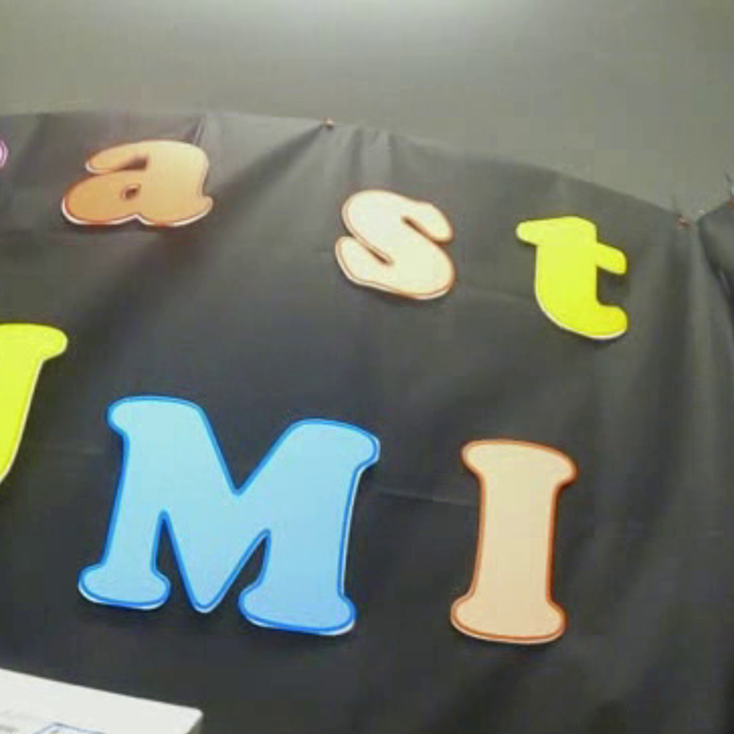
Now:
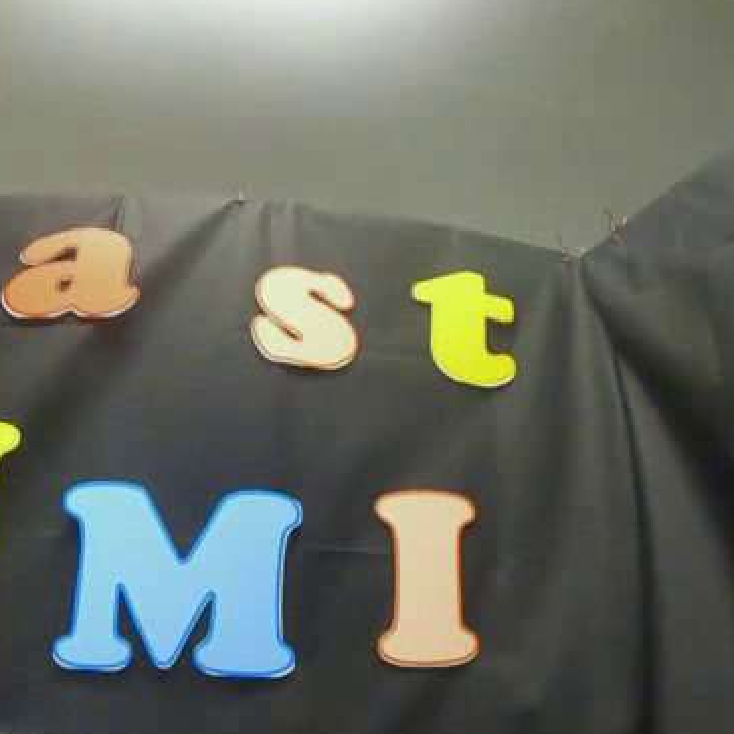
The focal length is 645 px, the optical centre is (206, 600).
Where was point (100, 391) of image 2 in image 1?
[160, 302]
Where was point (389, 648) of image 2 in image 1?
[463, 615]
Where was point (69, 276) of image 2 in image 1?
[137, 184]
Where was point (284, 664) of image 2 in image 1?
[341, 620]
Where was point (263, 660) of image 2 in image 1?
[318, 613]
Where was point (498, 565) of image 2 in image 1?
[595, 535]
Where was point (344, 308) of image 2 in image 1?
[441, 239]
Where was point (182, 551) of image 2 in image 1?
[238, 480]
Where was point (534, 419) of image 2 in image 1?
[645, 380]
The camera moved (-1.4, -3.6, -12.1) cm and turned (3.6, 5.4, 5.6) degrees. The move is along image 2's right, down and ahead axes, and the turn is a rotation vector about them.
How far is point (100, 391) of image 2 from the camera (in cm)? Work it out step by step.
Match in image 1: (160, 302)
Lens distortion: too large to triangulate
Depth ≈ 92.5 cm
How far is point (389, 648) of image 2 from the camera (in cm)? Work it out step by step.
Match in image 1: (463, 615)
Lens distortion: too large to triangulate
Depth ≈ 89.1 cm
